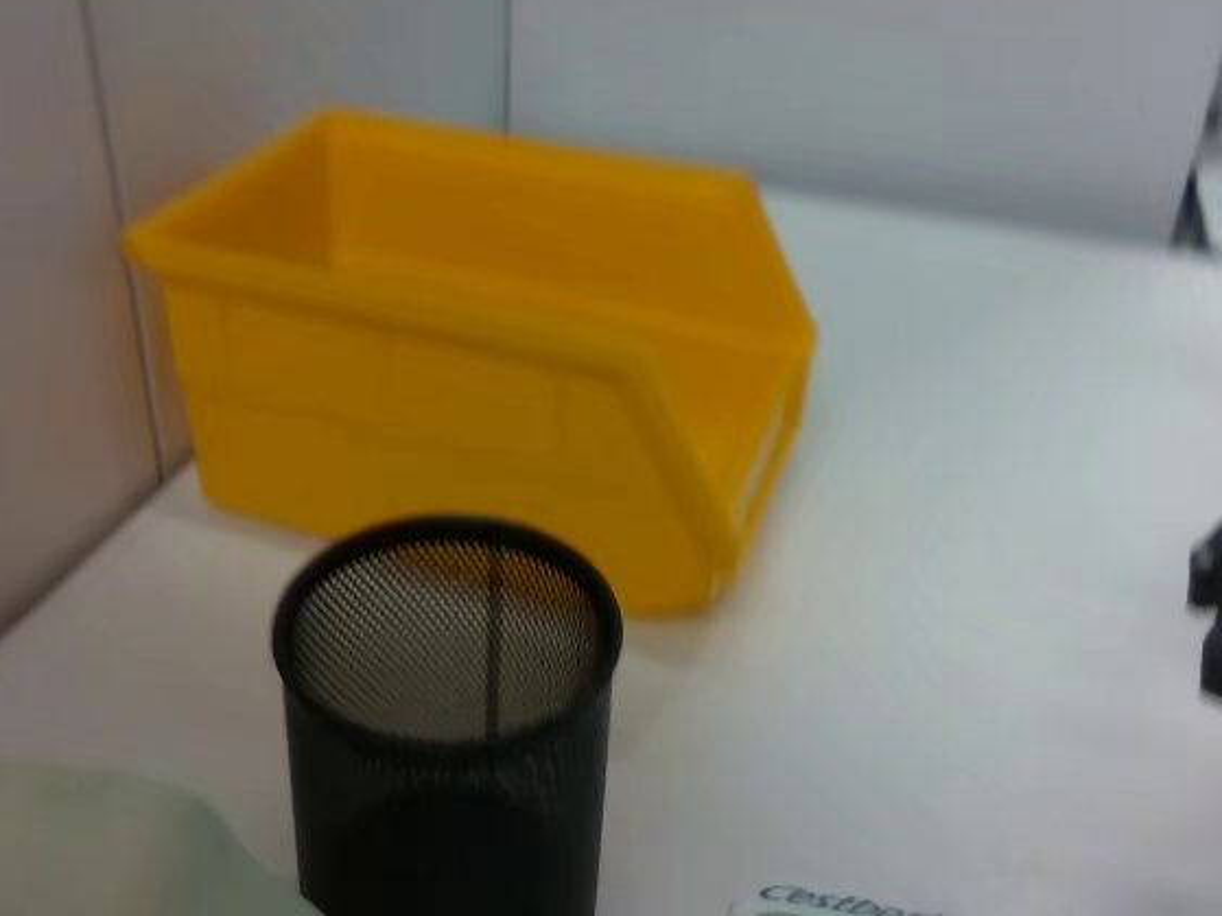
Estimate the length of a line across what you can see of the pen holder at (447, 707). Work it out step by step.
Actual span ≈ 7.3 cm
Edge pixels: (285, 715), (608, 715)
Span in pixels = 608 - 285 = 323 px
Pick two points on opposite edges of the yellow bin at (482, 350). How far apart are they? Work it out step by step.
Actual span ≈ 24.1 cm
Edge pixels: (164, 309), (800, 414)
Span in pixels = √((800 - 164)² + (414 - 309)²) = 645 px
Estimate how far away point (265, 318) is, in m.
0.449
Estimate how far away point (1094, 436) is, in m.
0.574
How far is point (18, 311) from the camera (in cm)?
43.8
